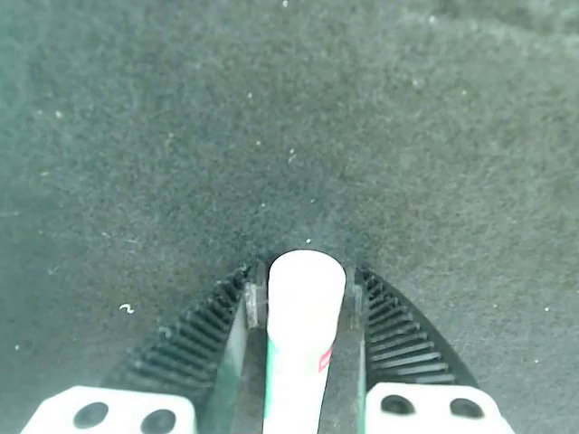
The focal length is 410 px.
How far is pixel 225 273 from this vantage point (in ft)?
0.453

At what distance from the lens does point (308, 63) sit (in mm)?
103

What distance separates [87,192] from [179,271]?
38 millimetres

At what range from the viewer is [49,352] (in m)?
0.163

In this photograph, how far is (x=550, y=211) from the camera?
0.117 metres

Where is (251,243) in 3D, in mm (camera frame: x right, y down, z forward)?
(-11, 11, 132)

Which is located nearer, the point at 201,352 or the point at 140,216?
the point at 201,352

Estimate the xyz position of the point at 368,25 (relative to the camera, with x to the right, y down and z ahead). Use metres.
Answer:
(0.020, -0.043, 0.097)

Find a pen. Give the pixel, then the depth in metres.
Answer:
[307,312], 0.117 metres

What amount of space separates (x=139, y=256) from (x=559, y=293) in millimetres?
136

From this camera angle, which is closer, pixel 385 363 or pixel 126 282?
pixel 385 363

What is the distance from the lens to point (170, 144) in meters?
0.116

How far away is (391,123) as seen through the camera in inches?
4.29

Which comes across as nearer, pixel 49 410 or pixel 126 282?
pixel 49 410

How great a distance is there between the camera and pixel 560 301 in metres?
0.133

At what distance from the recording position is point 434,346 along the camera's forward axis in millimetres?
92

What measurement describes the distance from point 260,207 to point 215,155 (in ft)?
0.068
